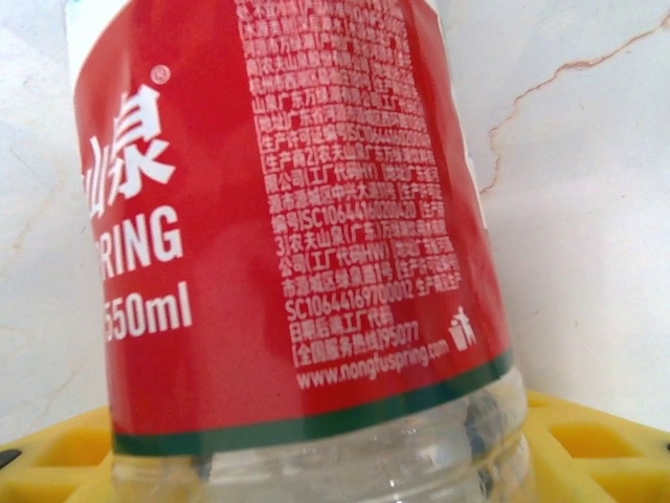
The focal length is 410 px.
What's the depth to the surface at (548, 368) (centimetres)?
The depth is 9.2 centimetres.
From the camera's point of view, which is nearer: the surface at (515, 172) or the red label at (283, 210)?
The red label at (283, 210) is nearer.
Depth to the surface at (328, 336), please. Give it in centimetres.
Depth: 5.2 centimetres.
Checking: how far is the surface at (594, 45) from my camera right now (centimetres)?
9.9 centimetres or so.
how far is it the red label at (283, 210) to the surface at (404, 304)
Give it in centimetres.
Around 2.1 centimetres.
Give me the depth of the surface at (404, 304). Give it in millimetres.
Close to 58 millimetres.
